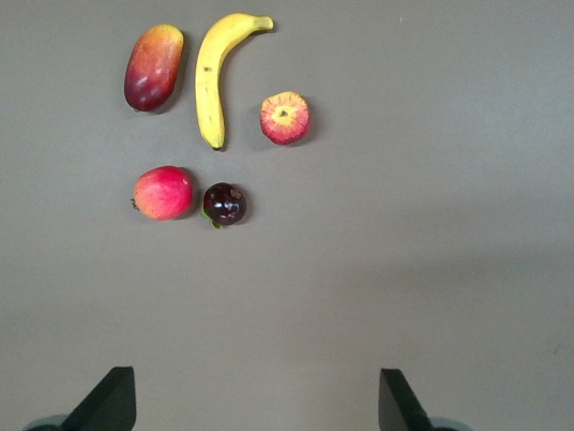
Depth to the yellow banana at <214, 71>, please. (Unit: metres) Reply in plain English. Around 0.570m.
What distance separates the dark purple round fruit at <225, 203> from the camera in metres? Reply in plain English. 0.568m or so.
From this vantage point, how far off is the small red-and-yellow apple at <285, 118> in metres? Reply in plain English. Approximately 0.542m.
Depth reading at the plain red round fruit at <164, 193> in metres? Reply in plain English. It's about 0.560m away.
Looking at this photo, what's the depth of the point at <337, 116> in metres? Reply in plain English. 0.598m, roughly.
